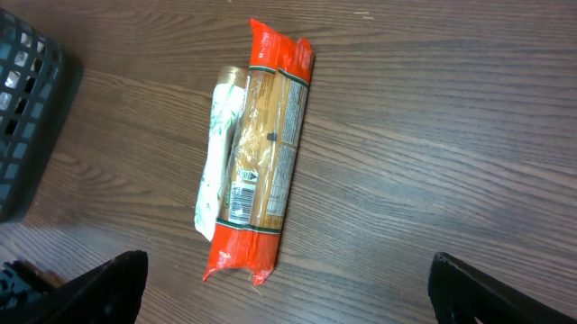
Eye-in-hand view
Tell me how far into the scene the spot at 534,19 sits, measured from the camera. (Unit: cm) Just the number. 30.0
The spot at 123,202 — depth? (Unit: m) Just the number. 0.455
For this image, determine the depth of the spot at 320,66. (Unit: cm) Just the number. 37.6
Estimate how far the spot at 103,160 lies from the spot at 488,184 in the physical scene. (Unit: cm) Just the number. 54.6
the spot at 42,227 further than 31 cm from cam yes
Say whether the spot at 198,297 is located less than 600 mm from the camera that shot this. yes
